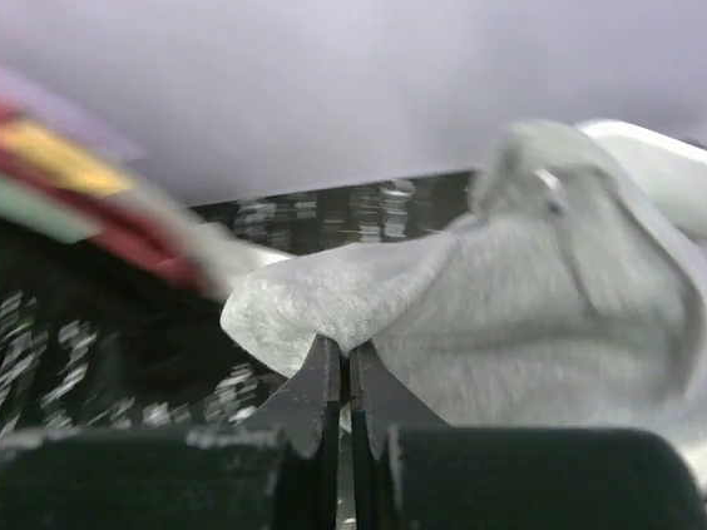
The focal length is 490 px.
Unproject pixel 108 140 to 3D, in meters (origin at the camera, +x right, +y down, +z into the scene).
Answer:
(-0.173, -0.088, 0.346)

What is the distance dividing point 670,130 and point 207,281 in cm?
60.1

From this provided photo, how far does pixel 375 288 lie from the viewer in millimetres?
152

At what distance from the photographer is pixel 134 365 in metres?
0.652

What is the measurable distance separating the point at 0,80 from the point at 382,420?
341 millimetres

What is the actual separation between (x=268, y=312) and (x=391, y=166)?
0.541m

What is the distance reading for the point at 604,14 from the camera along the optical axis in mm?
449

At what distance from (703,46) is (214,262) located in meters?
0.565

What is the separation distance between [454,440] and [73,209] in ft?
1.350

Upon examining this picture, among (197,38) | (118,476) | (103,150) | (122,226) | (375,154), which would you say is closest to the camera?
(118,476)

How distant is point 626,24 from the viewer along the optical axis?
18.04 inches

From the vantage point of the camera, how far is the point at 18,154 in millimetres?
302

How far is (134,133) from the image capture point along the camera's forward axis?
60.2cm

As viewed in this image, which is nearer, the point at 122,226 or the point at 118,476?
the point at 118,476

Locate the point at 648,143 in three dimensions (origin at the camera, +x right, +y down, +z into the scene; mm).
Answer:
(256, -105, 424)

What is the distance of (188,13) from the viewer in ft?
1.469

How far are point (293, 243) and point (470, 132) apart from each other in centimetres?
27.6

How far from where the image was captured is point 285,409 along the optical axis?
0.085 meters

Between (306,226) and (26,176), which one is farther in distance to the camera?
(306,226)

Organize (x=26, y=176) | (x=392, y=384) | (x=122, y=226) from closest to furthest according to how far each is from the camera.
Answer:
(x=392, y=384)
(x=26, y=176)
(x=122, y=226)

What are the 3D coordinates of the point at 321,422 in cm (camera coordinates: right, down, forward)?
(-0.5, 2.5, 7.8)

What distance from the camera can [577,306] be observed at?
0.221 m

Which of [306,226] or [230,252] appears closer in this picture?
[230,252]
